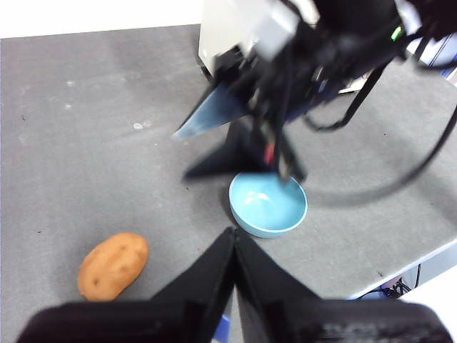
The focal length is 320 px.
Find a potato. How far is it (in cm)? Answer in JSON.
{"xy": [113, 266], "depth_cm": 38.4}
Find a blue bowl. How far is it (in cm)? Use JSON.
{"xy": [267, 204], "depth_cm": 53.7}
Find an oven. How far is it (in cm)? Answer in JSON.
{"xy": [221, 32], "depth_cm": 62.3}
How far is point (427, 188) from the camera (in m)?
0.631
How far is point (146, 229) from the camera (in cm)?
48.4
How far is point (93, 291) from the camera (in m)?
0.374
